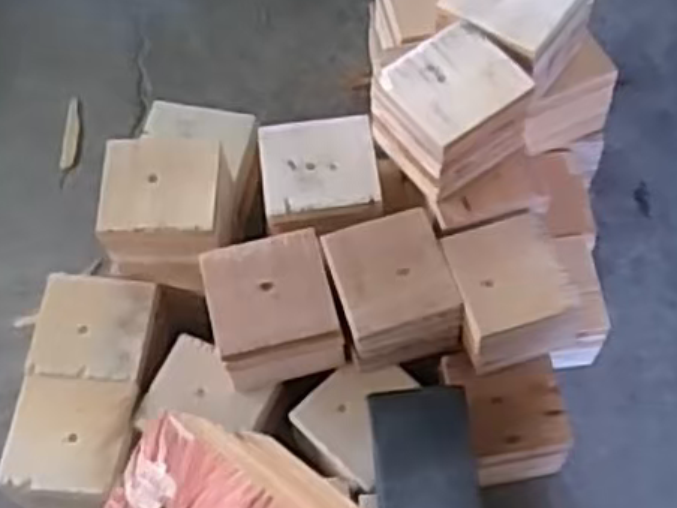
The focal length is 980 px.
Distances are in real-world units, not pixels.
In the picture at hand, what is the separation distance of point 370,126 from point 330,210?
8.1 centimetres

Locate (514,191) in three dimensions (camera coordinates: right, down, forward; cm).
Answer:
(14.1, -5.0, 78.5)

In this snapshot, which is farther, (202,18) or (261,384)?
(202,18)

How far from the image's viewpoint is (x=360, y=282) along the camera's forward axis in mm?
742

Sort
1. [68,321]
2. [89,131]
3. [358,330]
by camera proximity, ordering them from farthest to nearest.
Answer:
[89,131] > [68,321] > [358,330]

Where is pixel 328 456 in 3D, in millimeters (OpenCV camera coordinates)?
(-7, 159, 771)

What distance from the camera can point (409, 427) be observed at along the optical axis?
716mm

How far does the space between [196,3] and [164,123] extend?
8.93 inches

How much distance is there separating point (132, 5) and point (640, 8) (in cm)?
55.4

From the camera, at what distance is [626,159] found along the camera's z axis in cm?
96.2

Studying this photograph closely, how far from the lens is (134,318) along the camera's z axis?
0.827m

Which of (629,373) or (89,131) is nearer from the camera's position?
(629,373)

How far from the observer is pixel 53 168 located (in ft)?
3.325

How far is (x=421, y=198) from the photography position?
0.804 meters

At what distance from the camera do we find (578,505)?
79.4 centimetres

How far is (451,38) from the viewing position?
0.758 metres

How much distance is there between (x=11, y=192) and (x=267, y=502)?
2.335 feet

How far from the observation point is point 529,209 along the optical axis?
785 mm

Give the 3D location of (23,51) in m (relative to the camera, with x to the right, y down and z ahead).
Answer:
(-0.340, -0.218, 1.094)

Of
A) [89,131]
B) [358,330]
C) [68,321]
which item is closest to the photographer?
[358,330]

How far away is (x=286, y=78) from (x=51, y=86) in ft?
0.818

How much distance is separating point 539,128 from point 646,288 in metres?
0.182
